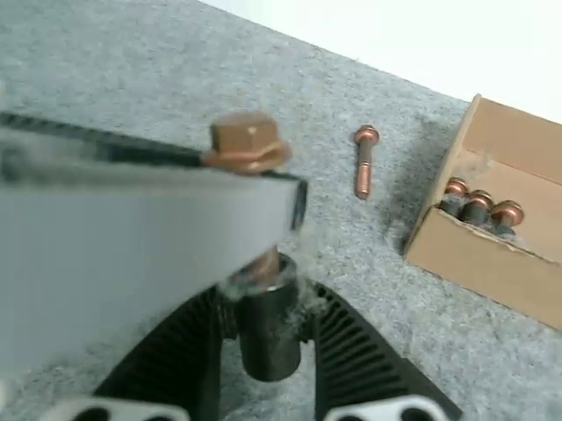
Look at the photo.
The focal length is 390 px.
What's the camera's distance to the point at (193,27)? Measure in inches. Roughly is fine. 18
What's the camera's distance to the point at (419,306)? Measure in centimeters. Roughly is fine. 22
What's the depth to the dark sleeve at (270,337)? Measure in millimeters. 103
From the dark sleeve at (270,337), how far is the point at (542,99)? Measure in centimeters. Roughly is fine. 40
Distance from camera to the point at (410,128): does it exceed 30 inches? no
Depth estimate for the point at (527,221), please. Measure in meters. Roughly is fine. 0.29
